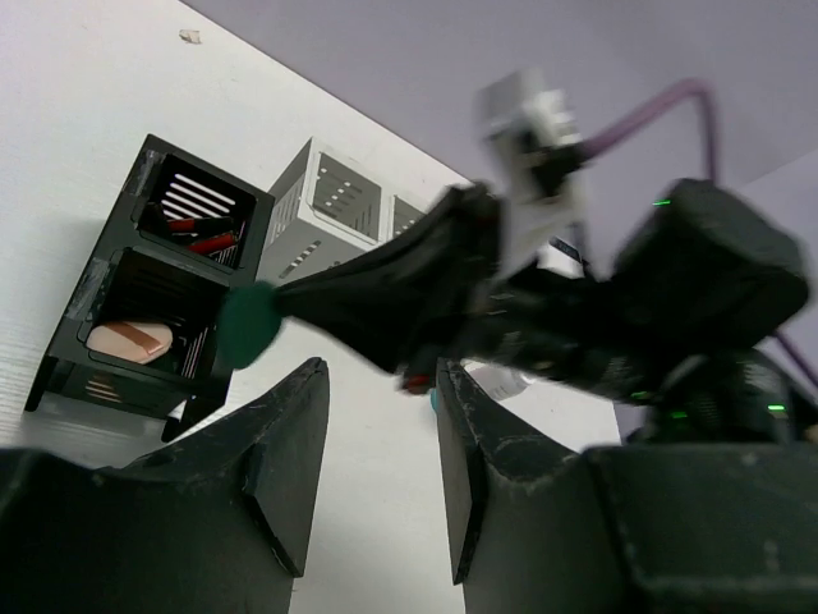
Looking at the image, how far left or right of the fingertips is the white perforated box at (336, 202)? Give it in cm. Answer: Maybe 6.6 cm left.
Along the approach direction, how far is the white perforated box at (336, 202) past the fingertips? Give it in cm. Answer: Looks like 35.8 cm.
